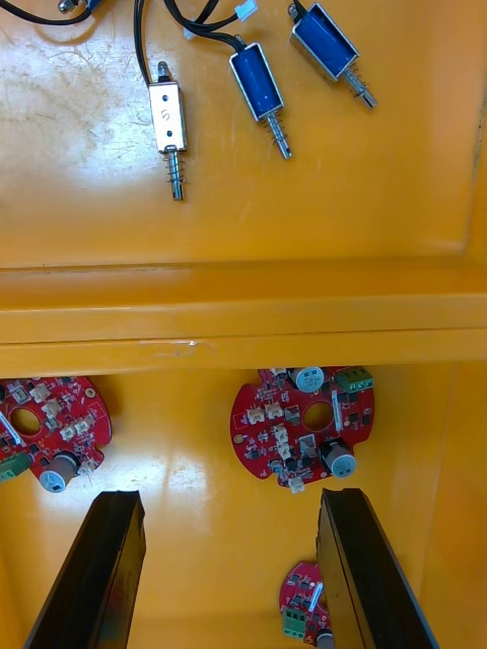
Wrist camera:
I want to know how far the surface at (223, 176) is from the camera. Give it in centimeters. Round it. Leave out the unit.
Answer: 21
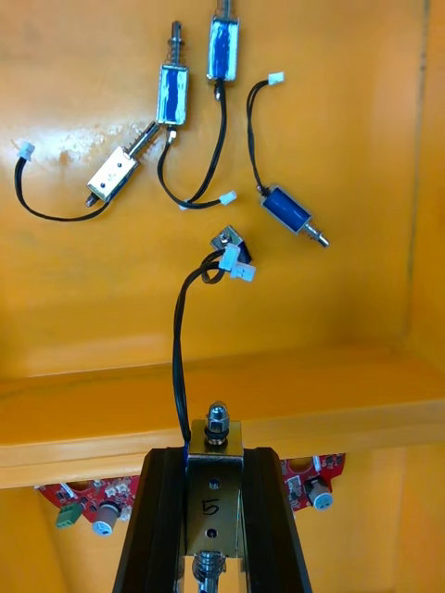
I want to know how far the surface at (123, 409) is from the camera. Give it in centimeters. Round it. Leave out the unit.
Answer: 22
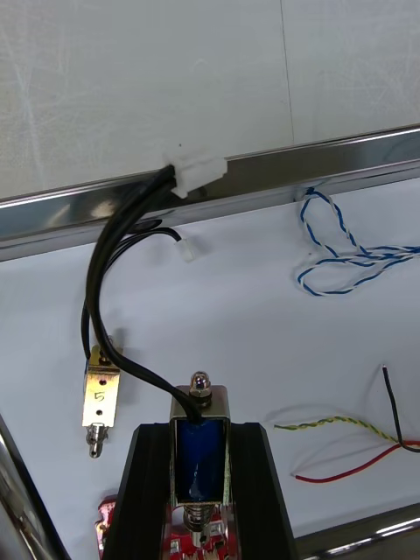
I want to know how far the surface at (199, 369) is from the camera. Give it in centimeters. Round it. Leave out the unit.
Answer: 16
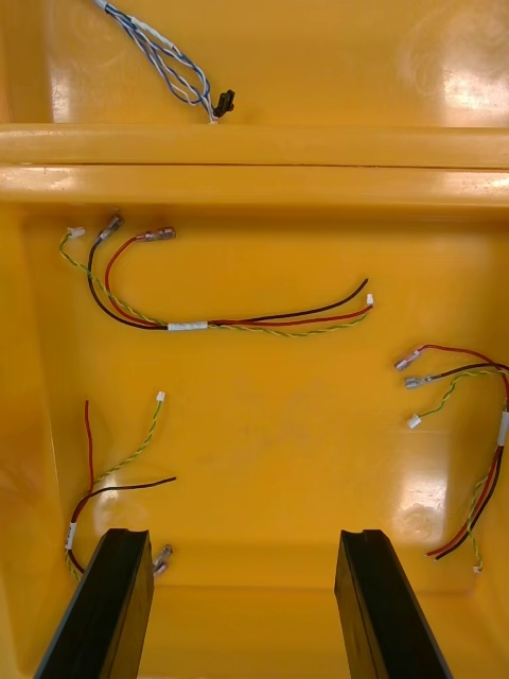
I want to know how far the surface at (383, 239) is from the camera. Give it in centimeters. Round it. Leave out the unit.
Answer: 24
